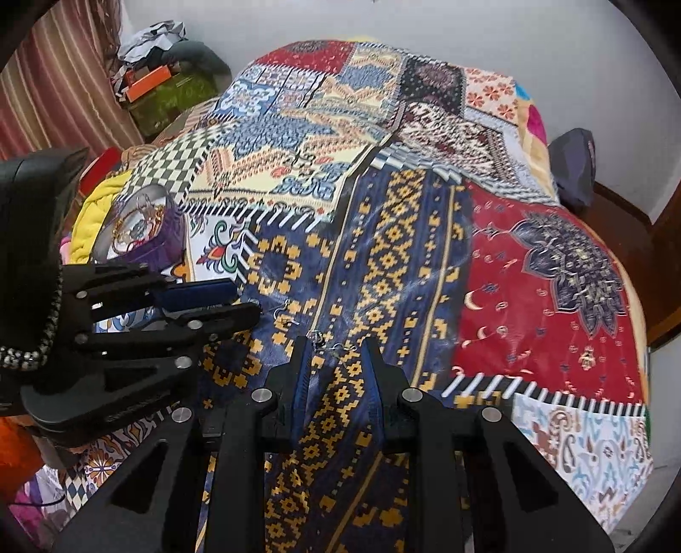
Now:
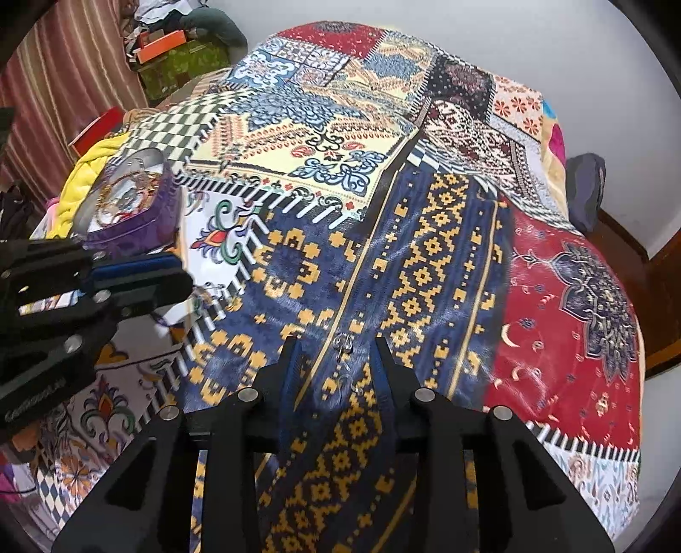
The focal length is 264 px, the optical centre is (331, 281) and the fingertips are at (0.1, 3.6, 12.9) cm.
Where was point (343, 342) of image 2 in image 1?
[326, 325]
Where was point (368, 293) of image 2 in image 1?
[343, 281]
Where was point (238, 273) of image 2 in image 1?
[237, 278]
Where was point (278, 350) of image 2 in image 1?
[272, 336]
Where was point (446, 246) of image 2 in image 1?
[406, 232]
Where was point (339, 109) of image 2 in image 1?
[311, 129]
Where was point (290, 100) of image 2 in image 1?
[268, 127]
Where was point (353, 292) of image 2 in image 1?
[330, 281]
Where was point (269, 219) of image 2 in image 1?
[257, 231]
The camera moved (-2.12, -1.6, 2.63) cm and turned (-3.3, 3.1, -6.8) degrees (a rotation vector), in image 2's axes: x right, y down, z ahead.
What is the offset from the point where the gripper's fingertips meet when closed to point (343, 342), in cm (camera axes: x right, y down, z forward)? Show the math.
Match in image 1: (326, 325)
Lens distortion: small
Corrected for the turn = (326, 325) rotated by (3.3, -3.1, 6.8) degrees = (308, 308)
Shift in x = 308 - 343 = -35 px
Pixels from centre = 308 - 331 = -23 px
Depth = (focal length × move right - pixels from centre × move ahead) / shift = (264 × (-2.12) - (-23) × 2.63) / (-35) = (-559.68 - (-60.49)) / (-35) = -499.19 / (-35) = 14.3 cm
Right of the camera = (x - centre x) × depth / focal length = (343 - 331) × 14.3 / 264 = 0.7 cm
Down from the camera = (y - centre y) × depth / focal length = (342 - 281) × 14.3 / 264 = 3.3 cm
Offset = (right, down, depth) - fingertips = (0.7, 3.3, 14.3) - (0.1, 3.6, 12.9) = (0.6, -0.3, 1.4) cm
Would the fingertips close on that exact spot? maybe
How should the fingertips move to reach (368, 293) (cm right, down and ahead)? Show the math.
Match in image 1: (343, 281)
Lens distortion: small
Corrected for the turn = (343, 281) rotated by (3.3, -3.1, 6.8) degrees = (330, 266)
Shift in x = 330 - 368 = -38 px
Pixels from centre = 330 - 331 = -1 px
Depth = (focal length × move right - pixels from centre × move ahead) / shift = (264 × (-2.12) - (-1) × 2.63) / (-38) = (-559.68 - (-2.63)) / (-38) = -557.05 / (-38) = 14.7 cm
Right of the camera = (x - centre x) × depth / focal length = (368 - 331) × 14.7 / 264 = 2.1 cm
Down from the camera = (y - centre y) × depth / focal length = (293 - 281) × 14.7 / 264 = 0.7 cm
Offset = (right, down, depth) - fingertips = (2.1, 0.7, 14.7) - (0.1, 3.6, 12.9) = (2.0, -2.9, 1.8) cm
Would the fingertips close on that exact spot? no
